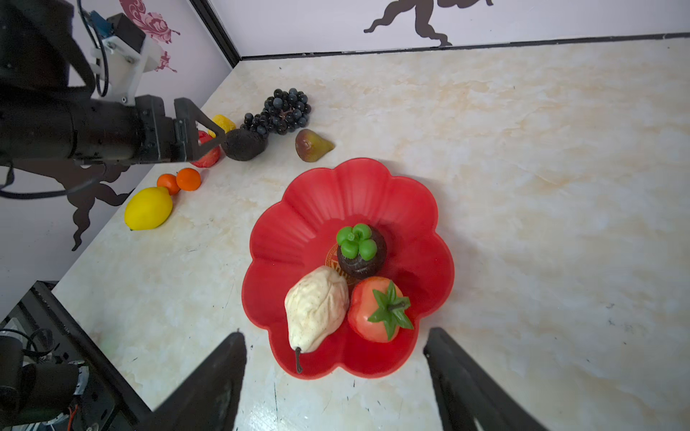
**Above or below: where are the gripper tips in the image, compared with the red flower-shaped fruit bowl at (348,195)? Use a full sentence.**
In the image, the gripper tips are below the red flower-shaped fruit bowl at (348,195).

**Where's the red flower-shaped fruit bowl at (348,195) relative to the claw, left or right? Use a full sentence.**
In this image, the red flower-shaped fruit bowl at (348,195) sits on the gripper's right.

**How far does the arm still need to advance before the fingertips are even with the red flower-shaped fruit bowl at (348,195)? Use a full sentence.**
Along the tool axis, the red flower-shaped fruit bowl at (348,195) sits beyond the tool tip by 26.8 cm.

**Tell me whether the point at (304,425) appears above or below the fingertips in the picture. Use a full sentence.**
In the picture, the point at (304,425) is below the fingertips.

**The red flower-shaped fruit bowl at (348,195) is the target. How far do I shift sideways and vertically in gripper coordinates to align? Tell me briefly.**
It's 1.6 cm to the right and 5.7 cm down.

